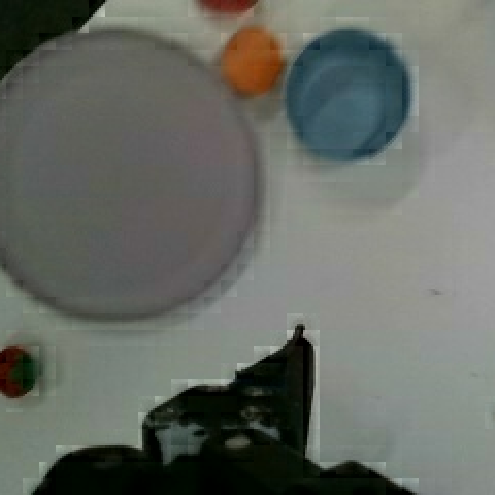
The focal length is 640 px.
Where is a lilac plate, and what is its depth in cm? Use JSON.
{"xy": [112, 170], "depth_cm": 53.3}
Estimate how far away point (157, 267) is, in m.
0.55
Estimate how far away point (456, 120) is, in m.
0.56
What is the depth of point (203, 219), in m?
0.55
